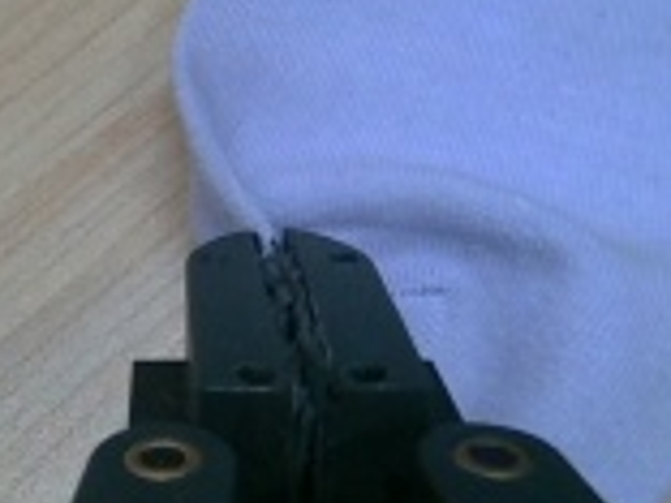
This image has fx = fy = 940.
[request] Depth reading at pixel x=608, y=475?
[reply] Approx. 9.8 cm.
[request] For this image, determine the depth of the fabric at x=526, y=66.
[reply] Approx. 12.7 cm.
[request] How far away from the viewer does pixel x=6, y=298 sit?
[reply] Approx. 11.3 cm.
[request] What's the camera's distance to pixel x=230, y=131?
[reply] Approx. 11.4 cm.
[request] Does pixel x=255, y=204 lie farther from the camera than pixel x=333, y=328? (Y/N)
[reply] Y.
